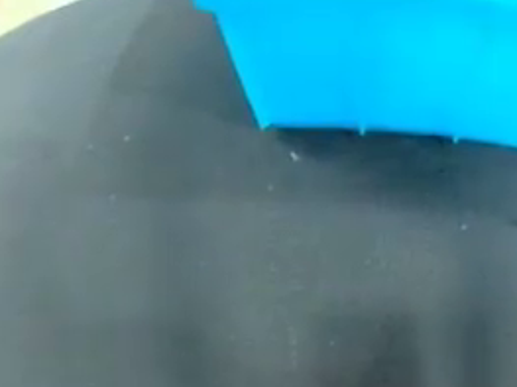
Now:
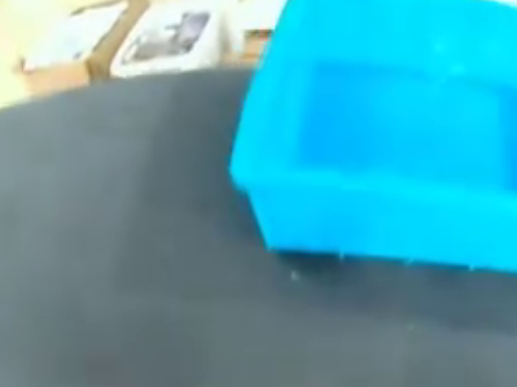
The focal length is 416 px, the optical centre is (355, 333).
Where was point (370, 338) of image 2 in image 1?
[404, 240]
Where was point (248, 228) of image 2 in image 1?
[240, 108]
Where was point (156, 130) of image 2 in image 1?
[142, 27]
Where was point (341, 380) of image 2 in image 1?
[359, 298]
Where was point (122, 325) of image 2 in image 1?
[77, 238]
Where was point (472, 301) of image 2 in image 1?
out of view
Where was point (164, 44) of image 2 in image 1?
out of view
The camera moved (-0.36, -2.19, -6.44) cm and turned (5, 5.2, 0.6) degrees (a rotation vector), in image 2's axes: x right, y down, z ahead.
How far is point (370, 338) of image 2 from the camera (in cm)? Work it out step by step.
In image 1: (404, 240)
Lens distortion: small
Corrected for the turn = (404, 240) rotated by (-5, -5.2, -0.6) degrees = (365, 278)
Disparity in y = 278 − 338 = -60 px
Pixels from centre = 278 − 333 = -55 px
Depth = (focal length × move down − pixels from centre × move ahead) ÷ disparity = (416 × (-2.19) − (-55) × (-6.44)) ÷ (-60) = (-911.04 − 354.2) ÷ (-60) = -1265.24 ÷ (-60) = 21.1 cm
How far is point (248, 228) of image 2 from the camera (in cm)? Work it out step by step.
In image 1: (240, 108)
Lens distortion: too large to triangulate
Depth ≈ 21.5 cm
